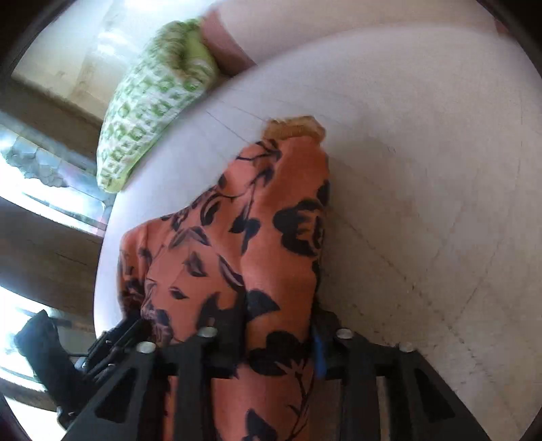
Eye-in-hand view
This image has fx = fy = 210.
Which object lies further away from the lens, the garment at <271, 244> or point <346, 130>? Reply in plain English.
That's point <346, 130>.
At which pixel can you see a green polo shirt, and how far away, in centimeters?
I don't see the green polo shirt anywhere in the frame.
Give me the range from the camera to point <274, 236>. Reply in plain English.
I'd estimate 10.7cm.
